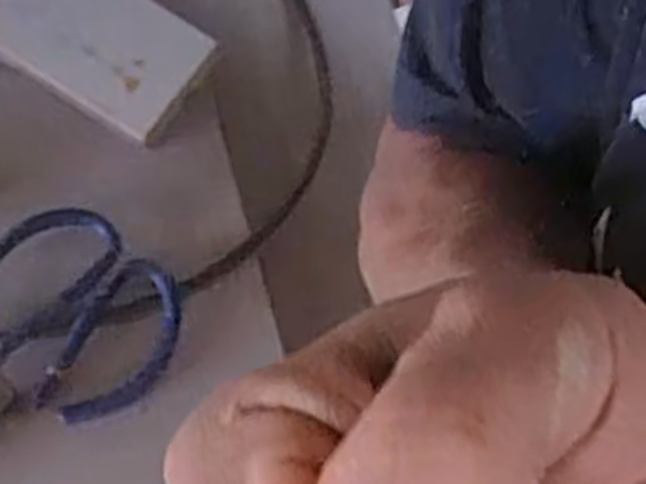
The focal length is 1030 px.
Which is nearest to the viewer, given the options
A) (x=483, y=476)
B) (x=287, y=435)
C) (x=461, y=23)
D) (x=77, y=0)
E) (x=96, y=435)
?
(x=483, y=476)

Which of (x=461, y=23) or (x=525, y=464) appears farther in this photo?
(x=461, y=23)

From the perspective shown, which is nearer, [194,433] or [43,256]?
[194,433]

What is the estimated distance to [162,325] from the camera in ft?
1.71

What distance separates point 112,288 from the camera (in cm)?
53.2

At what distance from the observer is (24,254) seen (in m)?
0.54

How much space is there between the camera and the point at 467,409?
0.403ft

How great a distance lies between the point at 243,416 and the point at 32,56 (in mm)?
456

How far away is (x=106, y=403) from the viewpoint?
0.52m

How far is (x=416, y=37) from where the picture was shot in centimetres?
36.4

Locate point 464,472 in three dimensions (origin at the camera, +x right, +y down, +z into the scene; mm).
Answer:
(17, 27, 119)

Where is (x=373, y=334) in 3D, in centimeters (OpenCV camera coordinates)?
(0.8, 1.5, 16.5)

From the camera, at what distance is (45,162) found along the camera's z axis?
561mm

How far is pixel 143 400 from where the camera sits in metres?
0.53

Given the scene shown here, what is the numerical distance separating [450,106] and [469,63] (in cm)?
1.7

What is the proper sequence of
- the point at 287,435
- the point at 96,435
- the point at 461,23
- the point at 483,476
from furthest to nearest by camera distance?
the point at 96,435, the point at 461,23, the point at 287,435, the point at 483,476

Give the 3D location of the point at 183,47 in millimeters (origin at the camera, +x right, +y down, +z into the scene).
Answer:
(-74, -103, 564)

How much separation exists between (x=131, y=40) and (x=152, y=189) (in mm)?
79

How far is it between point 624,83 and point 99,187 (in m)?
0.34

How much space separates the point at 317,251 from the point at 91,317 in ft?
0.40

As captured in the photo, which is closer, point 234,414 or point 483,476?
point 483,476

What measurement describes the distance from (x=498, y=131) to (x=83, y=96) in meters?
0.30

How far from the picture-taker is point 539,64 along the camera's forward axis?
315 mm
